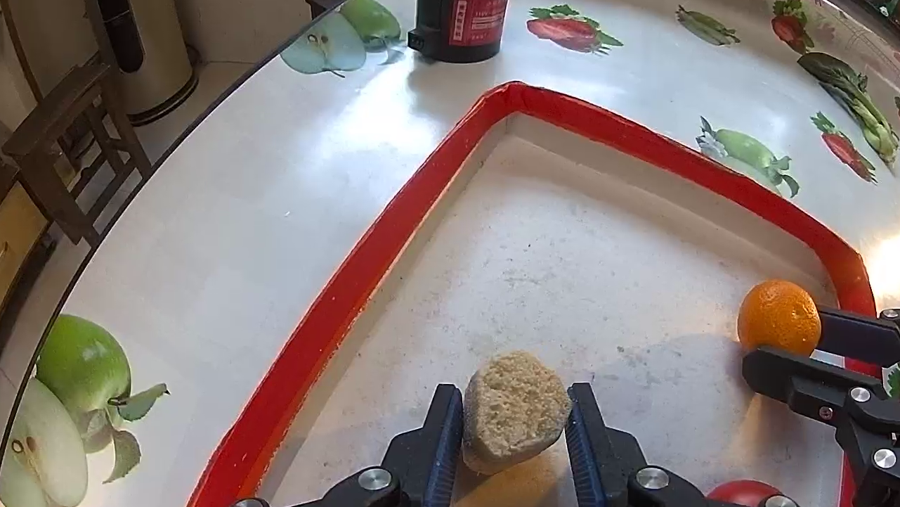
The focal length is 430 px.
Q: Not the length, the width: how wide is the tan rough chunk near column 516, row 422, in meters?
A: 0.028 meters
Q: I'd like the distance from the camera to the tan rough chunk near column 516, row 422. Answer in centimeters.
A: 10.2 centimeters
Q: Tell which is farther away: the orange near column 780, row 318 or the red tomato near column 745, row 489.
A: the orange
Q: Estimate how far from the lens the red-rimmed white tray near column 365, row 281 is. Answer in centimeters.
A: 13.2 centimeters
